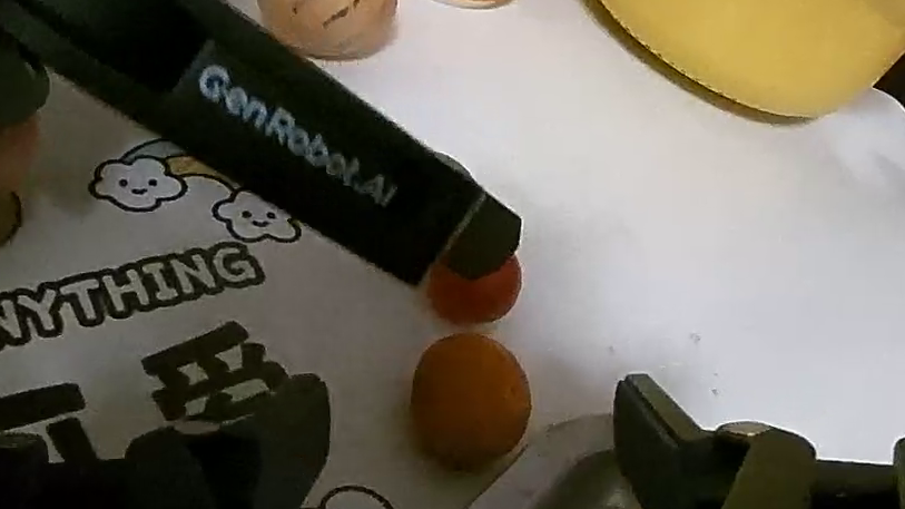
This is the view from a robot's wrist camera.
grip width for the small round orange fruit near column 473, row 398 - 2.7 centimetres
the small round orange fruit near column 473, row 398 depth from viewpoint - 18.0 centimetres
